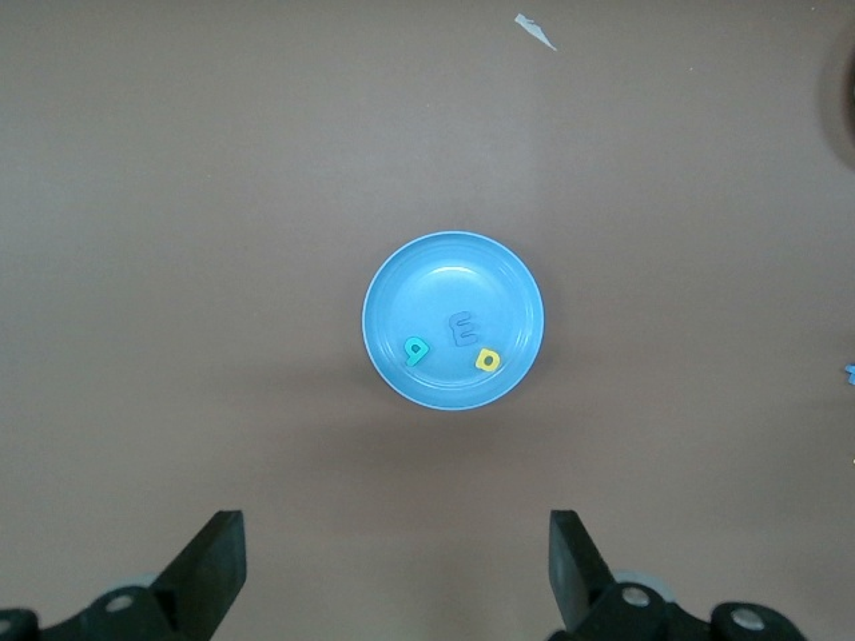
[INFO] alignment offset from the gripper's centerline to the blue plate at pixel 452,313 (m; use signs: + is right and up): (+0.032, +0.040)
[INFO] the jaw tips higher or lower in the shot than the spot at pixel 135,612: higher
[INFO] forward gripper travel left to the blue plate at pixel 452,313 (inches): 16.6
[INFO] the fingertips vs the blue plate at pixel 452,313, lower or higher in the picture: lower
